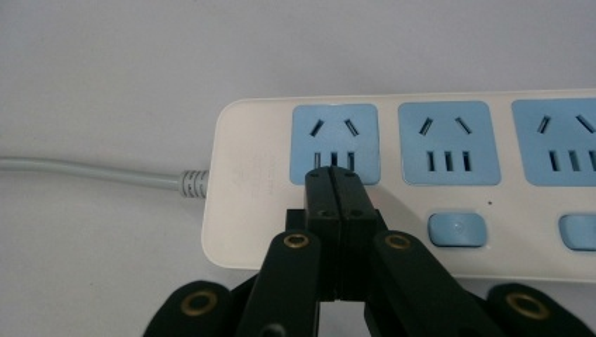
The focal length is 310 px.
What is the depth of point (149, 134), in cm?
16.3
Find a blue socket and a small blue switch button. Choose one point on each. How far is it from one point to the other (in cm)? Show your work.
Blue socket: pixel (335, 142), depth: about 11.7 cm
Small blue switch button: pixel (456, 229), depth: about 10.1 cm
Gap across the image: about 4.9 cm
Depth gap = 11.7 - 10.1 = 1.6 cm
Straight-line distance = sqrt(gap across the image^2 + depth gap^2) = sqrt(4.9^2 + 1.6^2) = 5.2 cm
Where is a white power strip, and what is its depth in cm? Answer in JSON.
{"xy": [246, 183], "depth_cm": 11.7}
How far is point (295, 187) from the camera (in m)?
0.11
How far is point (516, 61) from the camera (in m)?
0.15
